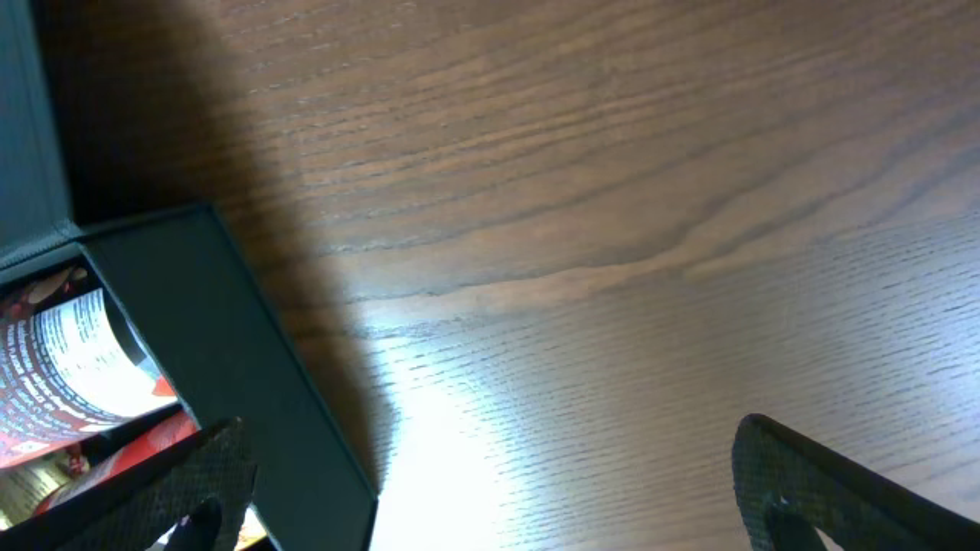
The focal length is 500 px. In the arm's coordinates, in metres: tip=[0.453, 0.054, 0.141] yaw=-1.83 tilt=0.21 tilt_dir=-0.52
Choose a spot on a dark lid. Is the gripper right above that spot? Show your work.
Dark lid: pixel (35, 196)
Going straight down, the gripper lands at: (469, 274)
Gap right in the picture ≈ -0.135 m
Gap up in the picture ≈ 0.043 m
Picture right, in the arm's axes = (cos(yaw), sin(yaw)) = (cos(-1.83), sin(-1.83)) = (-0.256, -0.967)
Picture up, in the arm's axes = (-sin(yaw), cos(yaw)) = (0.967, -0.256)
Move = gap right × picture right + gap up × picture up = -0.135 × (-0.256, -0.967) + 0.043 × (0.967, -0.256) = (0.076, 0.120) m
Target = tip + move = (0.453, 0.054) + (0.076, 0.120) = (0.529, 0.174) m
Length of the move = √(0.076² + 0.120²) = 0.142 m
Lined up (within 0.02 m)? 0.142 ≥ 0.02, so no
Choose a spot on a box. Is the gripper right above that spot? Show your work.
Box: pixel (161, 257)
Going straight down, the gripper lands at: (469, 274)
Gap right in the picture ≈ -0.115 m
Gap up in the picture ≈ 0.019 m
Picture right, in the arm's axes = (cos(yaw), sin(yaw)) = (cos(-1.83), sin(-1.83)) = (-0.256, -0.967)
Picture up, in the arm's axes = (-sin(yaw), cos(yaw)) = (0.967, -0.256)
Move = gap right × picture right + gap up × picture up = -0.115 × (-0.256, -0.967) + 0.019 × (0.967, -0.256) = (0.048, 0.106) m
Target = tip + move = (0.453, 0.054) + (0.048, 0.106) = (0.501, 0.160) m
Length of the move = √(0.048² + 0.106²) = 0.116 m
Lined up (within 0.02 m)? 0.116 ≥ 0.02, so no
